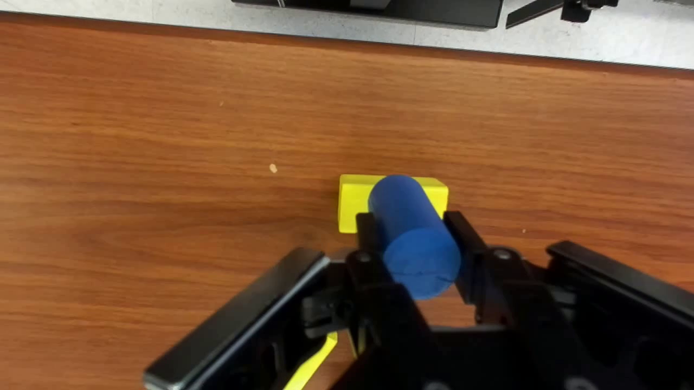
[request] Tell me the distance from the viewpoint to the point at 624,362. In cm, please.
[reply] Around 10.4 cm.
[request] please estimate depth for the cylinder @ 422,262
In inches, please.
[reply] The camera is 5.8 in from the cylinder @ 422,262.
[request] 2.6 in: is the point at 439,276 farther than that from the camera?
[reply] Yes
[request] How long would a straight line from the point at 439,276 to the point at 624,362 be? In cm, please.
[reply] Around 6.0 cm, point to point.
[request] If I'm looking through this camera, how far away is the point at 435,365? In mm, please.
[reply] 75 mm or so.
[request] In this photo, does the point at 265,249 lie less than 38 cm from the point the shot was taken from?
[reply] Yes
